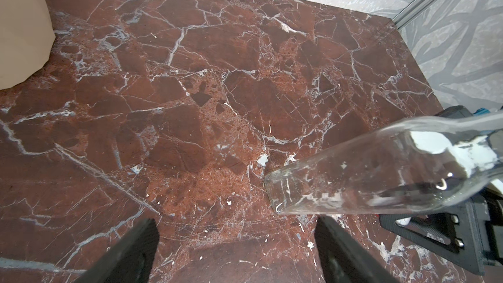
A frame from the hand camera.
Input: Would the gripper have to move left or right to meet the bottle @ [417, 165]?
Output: Easy: right.
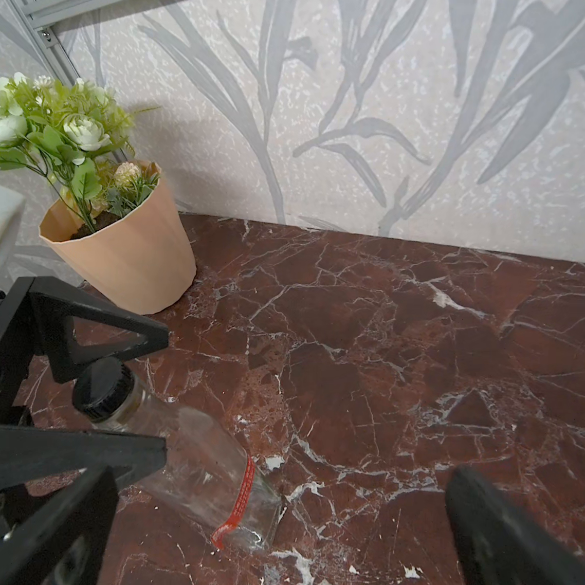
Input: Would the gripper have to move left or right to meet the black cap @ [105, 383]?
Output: Easy: left.
